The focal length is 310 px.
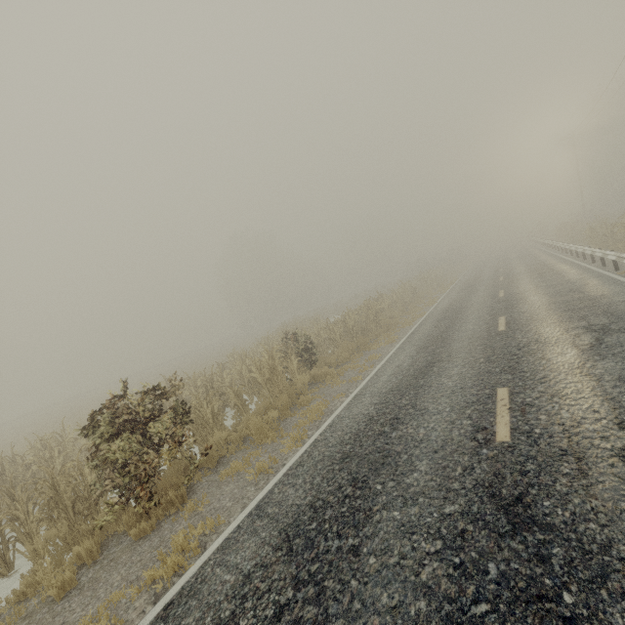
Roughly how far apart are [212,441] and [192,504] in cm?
199

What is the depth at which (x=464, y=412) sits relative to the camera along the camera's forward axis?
5383mm

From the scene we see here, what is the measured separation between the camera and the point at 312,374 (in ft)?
38.4

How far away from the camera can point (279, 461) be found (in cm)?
650

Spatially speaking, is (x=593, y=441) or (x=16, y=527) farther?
(x=16, y=527)

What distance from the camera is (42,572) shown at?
5332 millimetres

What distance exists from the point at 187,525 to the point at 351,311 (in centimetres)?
1514

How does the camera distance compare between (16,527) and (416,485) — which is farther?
(16,527)

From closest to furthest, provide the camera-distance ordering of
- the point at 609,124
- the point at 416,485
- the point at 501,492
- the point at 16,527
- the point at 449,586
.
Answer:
the point at 449,586 < the point at 501,492 < the point at 416,485 < the point at 16,527 < the point at 609,124

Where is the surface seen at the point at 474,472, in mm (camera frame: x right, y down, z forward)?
(2019, 1995, 3904)

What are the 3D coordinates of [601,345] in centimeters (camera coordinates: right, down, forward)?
(571, 65, 618)

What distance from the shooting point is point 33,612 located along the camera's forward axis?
4547 millimetres

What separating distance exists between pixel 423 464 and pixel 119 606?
4448 mm

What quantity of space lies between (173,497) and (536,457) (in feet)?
20.0

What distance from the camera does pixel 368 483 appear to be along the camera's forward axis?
4.42m

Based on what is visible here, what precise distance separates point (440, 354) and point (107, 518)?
8.50m

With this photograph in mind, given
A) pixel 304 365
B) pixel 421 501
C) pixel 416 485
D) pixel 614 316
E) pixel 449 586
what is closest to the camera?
pixel 449 586

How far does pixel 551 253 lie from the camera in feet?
81.5

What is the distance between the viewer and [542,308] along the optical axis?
10.1m

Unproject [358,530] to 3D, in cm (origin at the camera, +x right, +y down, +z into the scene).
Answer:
(54, 254, 363)

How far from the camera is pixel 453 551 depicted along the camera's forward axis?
117 inches

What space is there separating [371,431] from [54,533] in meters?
6.20

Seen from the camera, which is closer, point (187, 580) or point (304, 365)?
point (187, 580)
